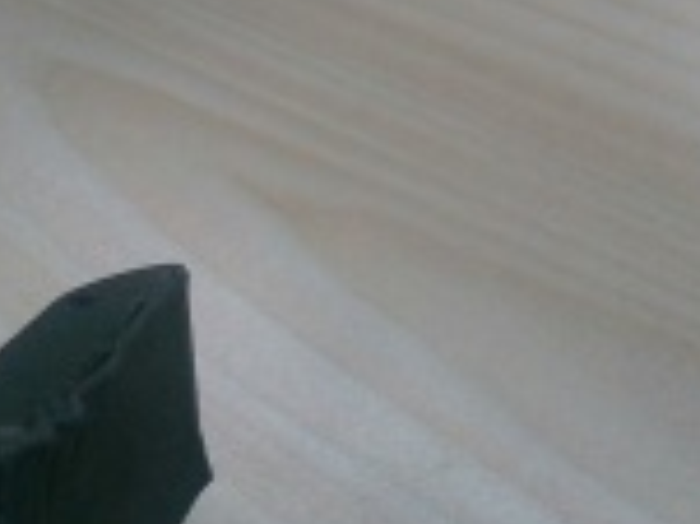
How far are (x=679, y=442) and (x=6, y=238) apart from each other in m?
0.10

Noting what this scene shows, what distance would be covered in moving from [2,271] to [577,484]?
8.6cm

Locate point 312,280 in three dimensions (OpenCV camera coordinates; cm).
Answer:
(-0.5, 0.2, 14.0)

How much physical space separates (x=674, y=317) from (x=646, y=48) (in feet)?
0.16

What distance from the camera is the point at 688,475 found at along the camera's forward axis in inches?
4.52

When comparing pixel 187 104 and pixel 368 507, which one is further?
pixel 187 104

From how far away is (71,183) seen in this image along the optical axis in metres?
0.16

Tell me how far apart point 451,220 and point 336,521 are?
0.149 feet

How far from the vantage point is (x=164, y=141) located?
0.16 meters

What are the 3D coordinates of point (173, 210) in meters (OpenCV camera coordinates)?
(-0.025, -0.008, 0.151)

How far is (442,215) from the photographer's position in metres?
0.14

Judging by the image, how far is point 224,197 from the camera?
0.496 ft

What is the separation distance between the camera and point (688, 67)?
0.496ft

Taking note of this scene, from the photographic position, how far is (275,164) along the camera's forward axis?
0.504ft

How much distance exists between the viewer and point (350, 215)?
145mm

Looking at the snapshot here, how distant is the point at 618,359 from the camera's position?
0.409 ft

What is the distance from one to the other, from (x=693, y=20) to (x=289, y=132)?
0.07 meters

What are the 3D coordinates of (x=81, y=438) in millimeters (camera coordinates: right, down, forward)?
(-18, 12, 73)

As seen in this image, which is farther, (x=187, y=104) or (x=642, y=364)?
(x=187, y=104)

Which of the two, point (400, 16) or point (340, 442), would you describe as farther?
point (400, 16)

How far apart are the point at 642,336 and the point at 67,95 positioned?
100mm
